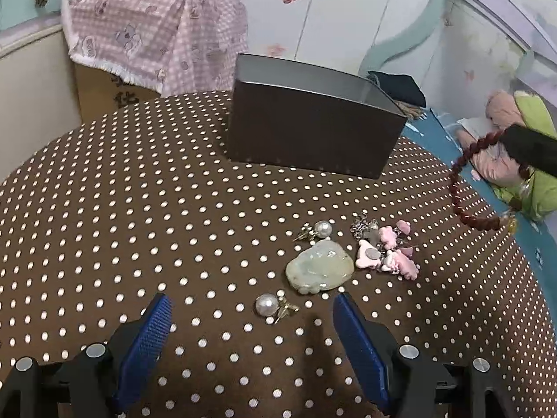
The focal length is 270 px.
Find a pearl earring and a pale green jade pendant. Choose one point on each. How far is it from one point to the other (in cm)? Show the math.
Pearl earring: pixel (273, 306), depth: about 13.1 cm
Pale green jade pendant: pixel (318, 269), depth: about 14.9 cm
Gap in the image plane: about 3.0 cm
Depth gap = 14.9 - 13.1 = 1.8 cm
Distance = sqrt(gap in the image plane^2 + depth gap^2) = sqrt(3.0^2 + 1.8^2) = 3.5 cm
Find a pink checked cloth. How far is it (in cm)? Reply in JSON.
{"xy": [156, 32], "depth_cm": 59.4}
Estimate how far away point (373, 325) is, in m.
0.088
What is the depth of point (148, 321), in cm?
8.9
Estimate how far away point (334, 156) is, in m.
0.217
